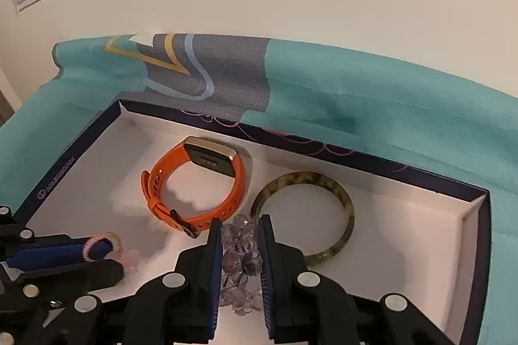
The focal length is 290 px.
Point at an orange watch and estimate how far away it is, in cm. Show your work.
Position in the image: (214, 156)
Edge pixels: (155, 215), (238, 154)
Span in the image = √((238 − 155)² + (215 − 154)²) = 103 px
Real span ≈ 6.5 cm
Distance from the camera = focal length × real span ÷ span in the image = 290 × 6.5 ÷ 103 = 18.3 cm
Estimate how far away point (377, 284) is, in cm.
12.9
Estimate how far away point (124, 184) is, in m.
0.212
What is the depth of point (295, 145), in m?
0.175
